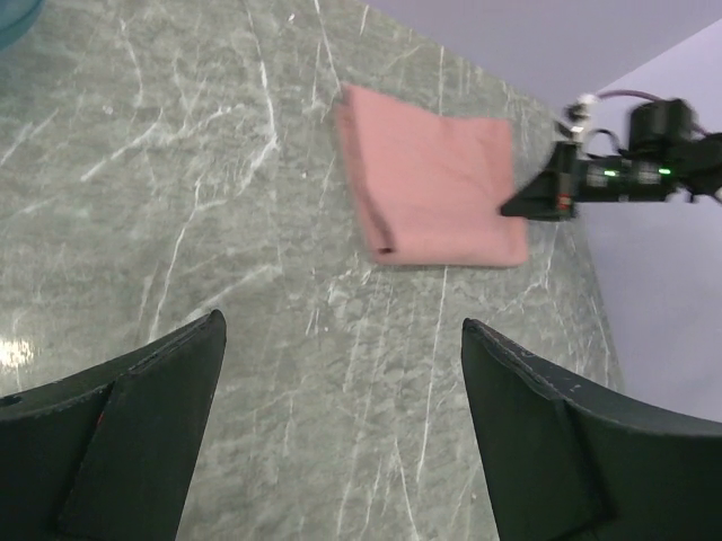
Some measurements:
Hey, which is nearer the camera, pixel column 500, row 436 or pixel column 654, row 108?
pixel column 500, row 436
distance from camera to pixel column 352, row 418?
15.8 inches
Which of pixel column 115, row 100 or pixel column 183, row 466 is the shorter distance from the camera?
pixel column 183, row 466
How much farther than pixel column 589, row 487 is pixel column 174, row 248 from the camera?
11.1 inches
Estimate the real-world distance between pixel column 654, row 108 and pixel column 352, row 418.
20.1 inches
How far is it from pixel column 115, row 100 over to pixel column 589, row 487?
16.0 inches
